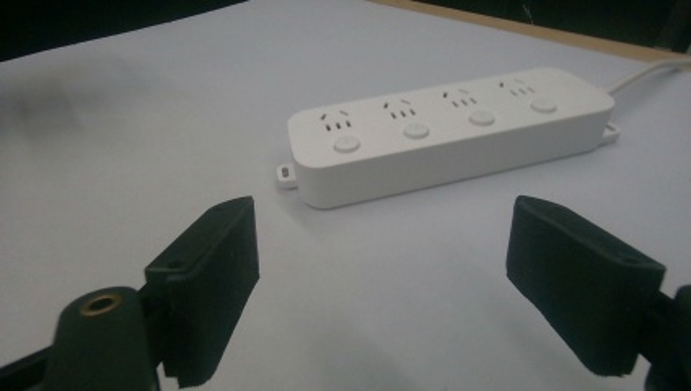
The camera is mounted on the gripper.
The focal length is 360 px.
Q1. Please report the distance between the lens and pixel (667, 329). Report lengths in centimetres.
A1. around 6.3 cm

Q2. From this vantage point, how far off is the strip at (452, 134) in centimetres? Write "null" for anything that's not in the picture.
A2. around 20.3 cm

